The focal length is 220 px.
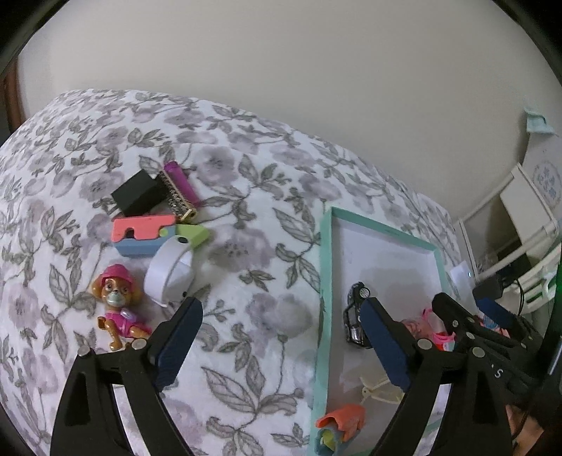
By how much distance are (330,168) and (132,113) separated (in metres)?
0.401

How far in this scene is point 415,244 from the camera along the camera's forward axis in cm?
30.6

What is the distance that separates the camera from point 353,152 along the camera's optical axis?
0.417 meters

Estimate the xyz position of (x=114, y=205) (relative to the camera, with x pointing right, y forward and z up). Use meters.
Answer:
(-0.200, 0.202, 0.043)

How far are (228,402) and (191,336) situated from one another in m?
0.114

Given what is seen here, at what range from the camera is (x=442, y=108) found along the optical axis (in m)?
0.287

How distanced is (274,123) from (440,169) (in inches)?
16.08

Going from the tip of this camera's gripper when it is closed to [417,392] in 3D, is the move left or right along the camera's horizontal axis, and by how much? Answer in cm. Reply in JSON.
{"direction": "right", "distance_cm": 4.3}

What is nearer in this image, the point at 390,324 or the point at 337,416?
the point at 390,324

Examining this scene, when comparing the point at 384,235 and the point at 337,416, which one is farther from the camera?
the point at 384,235

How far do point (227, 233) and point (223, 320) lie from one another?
0.094 metres

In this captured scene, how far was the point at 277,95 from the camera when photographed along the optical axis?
0.361 metres

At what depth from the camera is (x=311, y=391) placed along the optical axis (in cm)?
17.3

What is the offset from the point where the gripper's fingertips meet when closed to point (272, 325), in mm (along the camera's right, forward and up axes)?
(-7, 68, -47)

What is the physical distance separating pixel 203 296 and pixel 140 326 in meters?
0.068

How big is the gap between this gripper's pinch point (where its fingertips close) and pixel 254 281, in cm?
8.9

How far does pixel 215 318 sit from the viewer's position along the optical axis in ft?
0.607

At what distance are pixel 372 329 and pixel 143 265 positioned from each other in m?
0.205

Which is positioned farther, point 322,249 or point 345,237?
point 345,237

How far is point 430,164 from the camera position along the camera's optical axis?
39.7 centimetres

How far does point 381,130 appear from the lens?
1.224 feet

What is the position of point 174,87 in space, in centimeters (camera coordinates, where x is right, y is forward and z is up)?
(-23.9, 35.5, 34.9)

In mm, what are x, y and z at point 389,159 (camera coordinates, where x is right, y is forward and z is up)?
(247, 419, 184)

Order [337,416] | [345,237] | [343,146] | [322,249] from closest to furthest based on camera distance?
[337,416]
[322,249]
[345,237]
[343,146]

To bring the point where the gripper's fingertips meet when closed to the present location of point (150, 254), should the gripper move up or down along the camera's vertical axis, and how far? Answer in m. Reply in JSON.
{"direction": "up", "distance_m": 0.022}

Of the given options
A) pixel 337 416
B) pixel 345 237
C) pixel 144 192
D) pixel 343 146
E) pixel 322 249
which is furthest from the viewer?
pixel 343 146

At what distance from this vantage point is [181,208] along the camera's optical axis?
20.9cm
